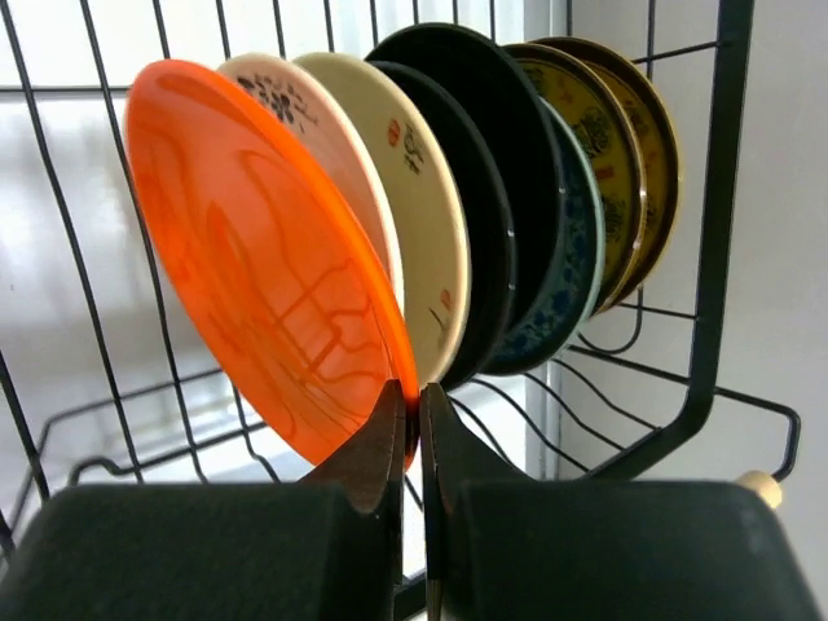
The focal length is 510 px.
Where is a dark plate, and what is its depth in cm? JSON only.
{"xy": [481, 76], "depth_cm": 19.6}
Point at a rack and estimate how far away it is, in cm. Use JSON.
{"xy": [656, 440], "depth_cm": 26.3}
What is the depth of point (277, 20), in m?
0.250
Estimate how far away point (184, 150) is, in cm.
16.5
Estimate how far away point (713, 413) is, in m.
0.387
